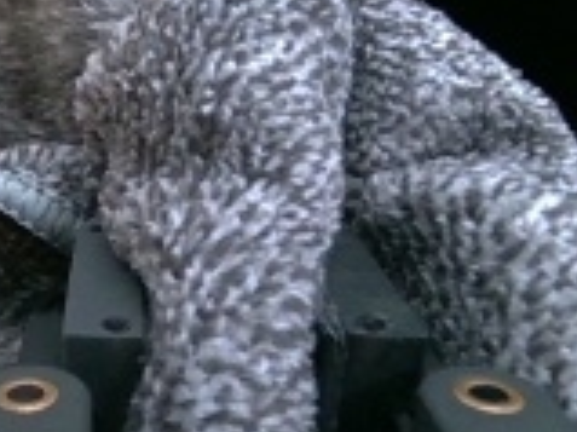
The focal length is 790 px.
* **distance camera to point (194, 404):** 0.07 m
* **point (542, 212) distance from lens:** 0.09 m
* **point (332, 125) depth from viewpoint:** 0.09 m
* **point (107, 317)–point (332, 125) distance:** 0.03 m
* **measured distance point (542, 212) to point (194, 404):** 0.04 m
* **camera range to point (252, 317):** 0.08 m
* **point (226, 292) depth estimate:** 0.08 m
